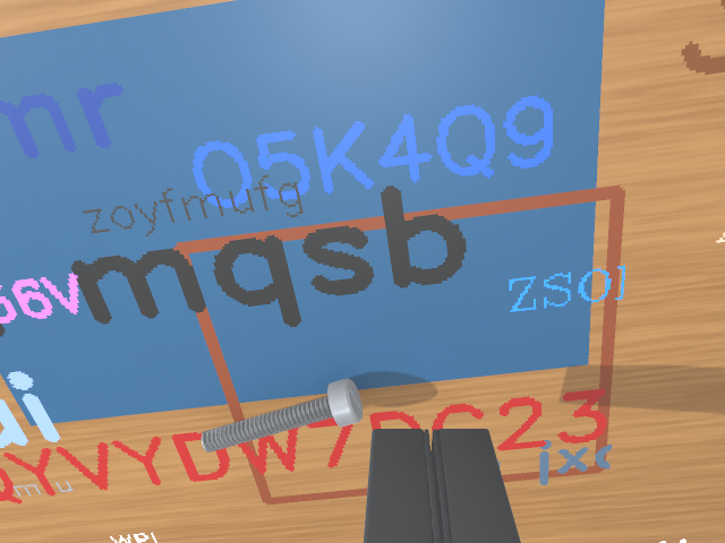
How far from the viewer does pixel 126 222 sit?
11.5 cm

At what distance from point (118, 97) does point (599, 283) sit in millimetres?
95

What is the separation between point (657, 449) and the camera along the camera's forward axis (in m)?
0.14

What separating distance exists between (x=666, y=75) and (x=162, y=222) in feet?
0.30

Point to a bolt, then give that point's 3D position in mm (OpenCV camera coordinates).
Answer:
(281, 420), at (-17, 32, 132)

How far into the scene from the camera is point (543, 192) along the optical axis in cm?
11.1

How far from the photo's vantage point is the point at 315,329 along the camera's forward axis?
12.7 centimetres

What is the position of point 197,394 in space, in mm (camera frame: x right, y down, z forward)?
(-36, 27, 137)

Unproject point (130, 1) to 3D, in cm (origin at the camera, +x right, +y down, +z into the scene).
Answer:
(-3.6, -4.2, 9.6)

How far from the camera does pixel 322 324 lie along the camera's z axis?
12.6cm

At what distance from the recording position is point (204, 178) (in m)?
0.11

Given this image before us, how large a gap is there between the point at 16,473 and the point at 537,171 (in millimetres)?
139

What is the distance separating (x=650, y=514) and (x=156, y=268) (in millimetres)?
134

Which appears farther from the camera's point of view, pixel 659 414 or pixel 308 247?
pixel 659 414

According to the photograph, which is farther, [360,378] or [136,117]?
[360,378]

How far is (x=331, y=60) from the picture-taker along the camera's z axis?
0.326ft

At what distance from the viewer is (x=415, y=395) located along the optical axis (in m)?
0.14
